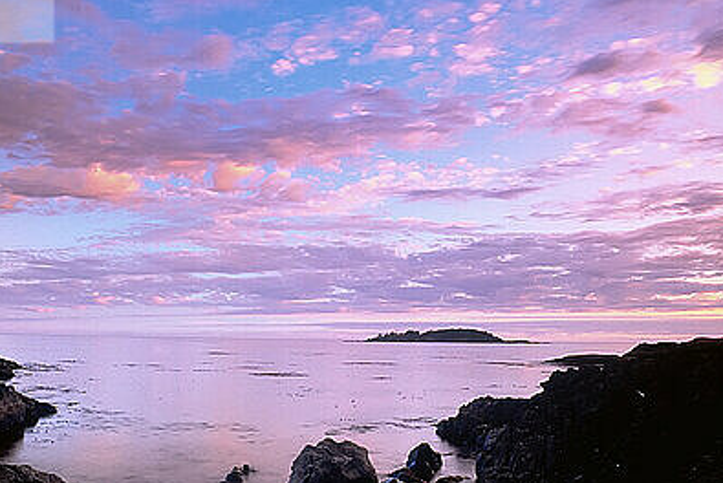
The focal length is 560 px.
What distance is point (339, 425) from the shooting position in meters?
67.9

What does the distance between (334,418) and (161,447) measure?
26.6 m

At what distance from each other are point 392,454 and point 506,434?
19.1 m

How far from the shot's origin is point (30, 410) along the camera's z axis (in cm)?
6315

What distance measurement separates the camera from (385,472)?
4475 cm

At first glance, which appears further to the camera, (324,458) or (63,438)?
(63,438)

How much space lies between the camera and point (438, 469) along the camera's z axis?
45844 mm

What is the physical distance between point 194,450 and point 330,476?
91.7 feet

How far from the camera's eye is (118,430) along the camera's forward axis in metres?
60.5

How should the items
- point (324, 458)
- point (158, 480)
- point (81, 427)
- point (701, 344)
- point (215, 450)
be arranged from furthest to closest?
point (81, 427)
point (215, 450)
point (158, 480)
point (324, 458)
point (701, 344)

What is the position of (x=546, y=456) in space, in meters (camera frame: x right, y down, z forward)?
(7.77, 9.13, 23.56)

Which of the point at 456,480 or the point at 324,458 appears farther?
the point at 456,480

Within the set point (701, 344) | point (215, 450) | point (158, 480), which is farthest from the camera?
point (215, 450)

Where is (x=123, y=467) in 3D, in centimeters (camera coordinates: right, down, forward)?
(-1990, 1894, 4444)

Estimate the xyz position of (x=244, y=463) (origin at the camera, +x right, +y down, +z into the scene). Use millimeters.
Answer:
(-10156, 19303, 46652)

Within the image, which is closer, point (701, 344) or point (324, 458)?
point (701, 344)

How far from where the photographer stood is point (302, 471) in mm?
31962

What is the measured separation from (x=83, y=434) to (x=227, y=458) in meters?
20.4

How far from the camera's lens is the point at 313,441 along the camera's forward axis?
5651 cm

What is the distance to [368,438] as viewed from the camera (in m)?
60.3

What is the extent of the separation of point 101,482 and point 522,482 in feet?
104

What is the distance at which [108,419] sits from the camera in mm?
67485

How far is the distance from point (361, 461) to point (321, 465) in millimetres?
2343
